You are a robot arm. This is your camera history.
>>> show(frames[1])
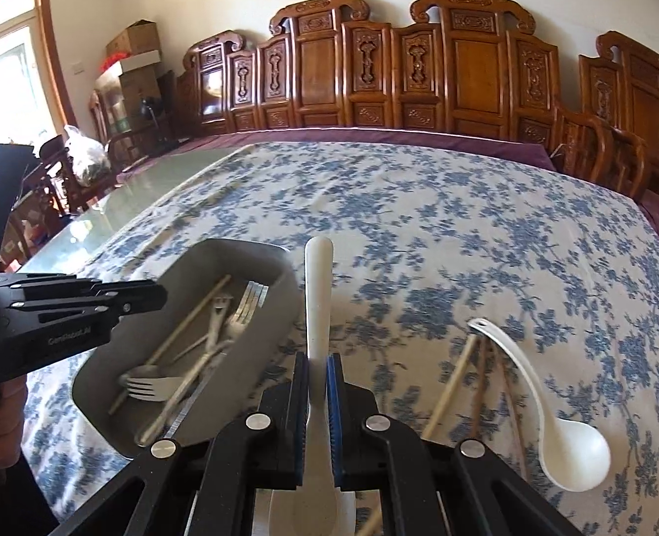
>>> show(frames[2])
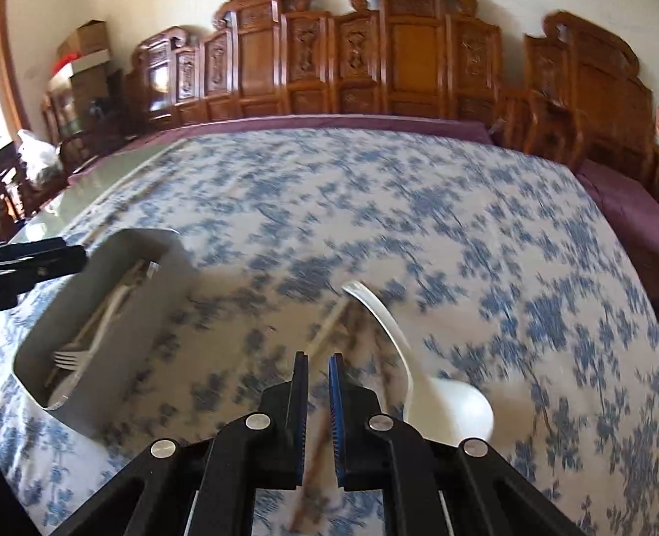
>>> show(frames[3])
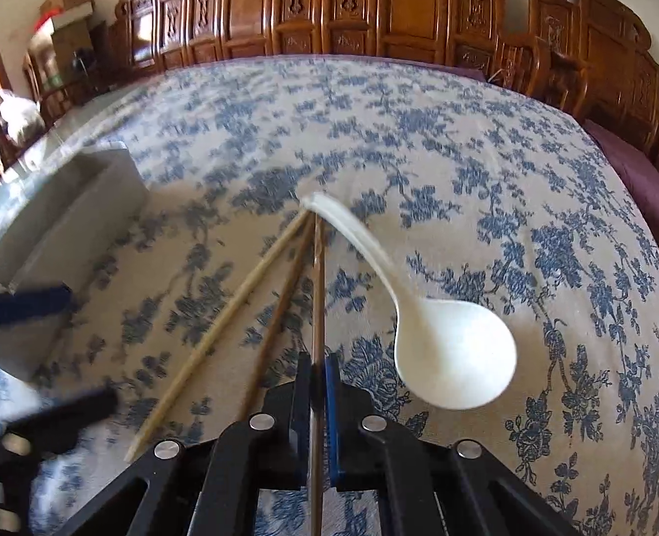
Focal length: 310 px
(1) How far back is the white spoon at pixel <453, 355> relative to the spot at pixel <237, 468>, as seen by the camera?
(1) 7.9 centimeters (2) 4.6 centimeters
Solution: 1
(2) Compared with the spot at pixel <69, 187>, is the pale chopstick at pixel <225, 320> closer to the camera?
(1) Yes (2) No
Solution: 1
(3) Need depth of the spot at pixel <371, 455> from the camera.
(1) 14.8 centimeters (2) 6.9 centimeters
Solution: 2
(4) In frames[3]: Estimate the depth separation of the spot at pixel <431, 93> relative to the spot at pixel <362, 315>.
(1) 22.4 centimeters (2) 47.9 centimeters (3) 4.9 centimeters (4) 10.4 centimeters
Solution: 1
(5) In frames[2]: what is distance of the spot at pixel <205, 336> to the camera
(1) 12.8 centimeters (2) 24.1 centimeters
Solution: 2
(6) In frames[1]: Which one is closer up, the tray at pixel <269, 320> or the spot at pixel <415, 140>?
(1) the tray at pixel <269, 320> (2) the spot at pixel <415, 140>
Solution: 1
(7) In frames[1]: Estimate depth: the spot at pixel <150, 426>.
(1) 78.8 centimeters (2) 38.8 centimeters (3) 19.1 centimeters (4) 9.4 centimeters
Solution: 3
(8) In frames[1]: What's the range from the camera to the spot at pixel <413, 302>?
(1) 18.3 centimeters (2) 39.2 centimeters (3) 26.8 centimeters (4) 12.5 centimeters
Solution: 3
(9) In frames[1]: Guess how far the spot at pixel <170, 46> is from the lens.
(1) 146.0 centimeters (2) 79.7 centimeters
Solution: 1
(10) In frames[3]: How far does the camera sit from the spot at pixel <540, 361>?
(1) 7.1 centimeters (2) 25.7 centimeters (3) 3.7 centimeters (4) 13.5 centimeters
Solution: 4
